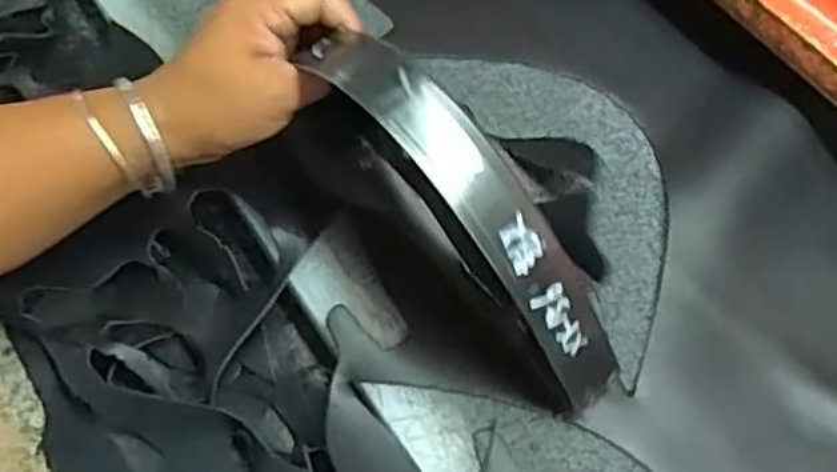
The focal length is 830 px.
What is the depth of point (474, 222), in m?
0.373
